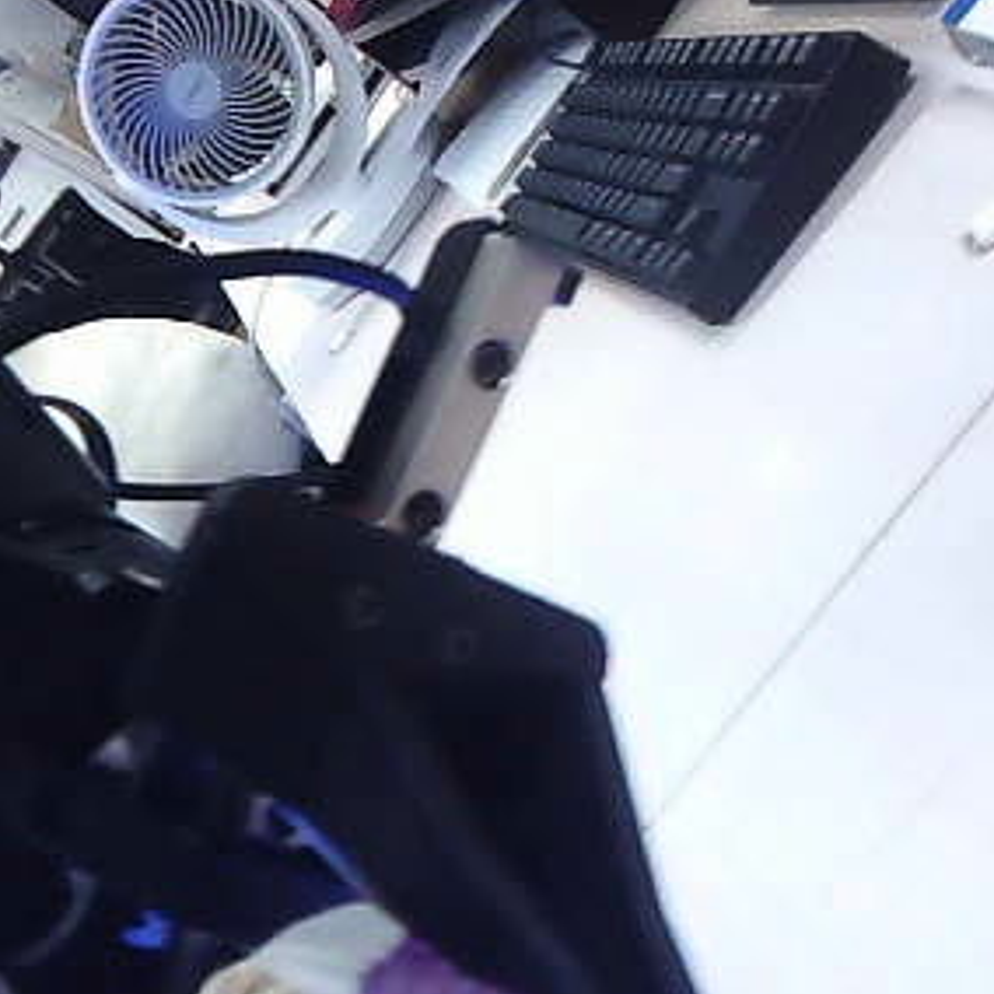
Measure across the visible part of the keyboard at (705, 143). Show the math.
Actual size ≈ 12.7 cm
Edges: (634, 279), (763, 35)
Size in pixels = √((763 − 634)² + (279 − 35)²) = 276 px
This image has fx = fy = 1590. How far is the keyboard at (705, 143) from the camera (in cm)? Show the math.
Depth = focal length × actual size ÷ size in pixels = 1590 × 12.7 ÷ 276 = 73.2 cm
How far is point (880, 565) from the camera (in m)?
0.501
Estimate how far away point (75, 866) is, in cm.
20.1
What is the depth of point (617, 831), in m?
0.174
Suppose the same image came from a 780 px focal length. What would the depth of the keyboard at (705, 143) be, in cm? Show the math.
Depth = focal length × actual size ÷ size in pixels = 780 × 12.7 ÷ 276 = 35.9 cm
